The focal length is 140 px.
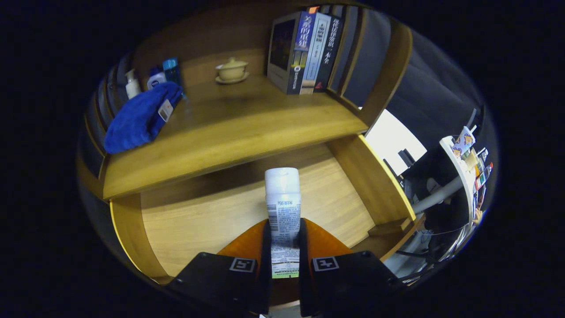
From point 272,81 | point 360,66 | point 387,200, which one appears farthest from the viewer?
point 360,66

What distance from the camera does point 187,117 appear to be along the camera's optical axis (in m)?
0.209

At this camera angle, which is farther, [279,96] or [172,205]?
[279,96]

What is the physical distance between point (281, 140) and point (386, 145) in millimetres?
418

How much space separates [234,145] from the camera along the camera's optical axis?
178mm

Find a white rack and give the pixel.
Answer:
[463, 177]

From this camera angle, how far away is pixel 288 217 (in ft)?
0.399

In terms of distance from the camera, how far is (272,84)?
0.315 metres

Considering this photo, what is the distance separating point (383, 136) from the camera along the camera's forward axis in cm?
43.7

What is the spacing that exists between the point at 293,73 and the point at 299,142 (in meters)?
0.177

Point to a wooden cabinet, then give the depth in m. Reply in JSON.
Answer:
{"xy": [247, 127], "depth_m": 0.201}

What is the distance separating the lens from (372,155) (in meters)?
0.220

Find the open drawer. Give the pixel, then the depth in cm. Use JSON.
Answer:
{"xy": [199, 220], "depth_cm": 20.5}

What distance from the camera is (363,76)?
86.4cm

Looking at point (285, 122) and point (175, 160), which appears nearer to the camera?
point (175, 160)

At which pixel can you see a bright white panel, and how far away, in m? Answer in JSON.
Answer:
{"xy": [391, 141], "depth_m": 0.420}

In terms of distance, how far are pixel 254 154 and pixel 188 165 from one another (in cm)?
8.8

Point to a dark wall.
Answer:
[424,92]

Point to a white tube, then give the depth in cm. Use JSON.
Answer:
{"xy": [283, 207], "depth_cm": 12.0}

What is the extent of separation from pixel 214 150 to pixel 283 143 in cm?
9.1

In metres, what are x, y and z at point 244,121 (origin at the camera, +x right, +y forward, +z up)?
(-0.064, 0.210, 0.077)

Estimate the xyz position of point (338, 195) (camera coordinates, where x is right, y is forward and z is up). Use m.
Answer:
(0.104, 0.265, -0.069)

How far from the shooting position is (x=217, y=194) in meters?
0.237
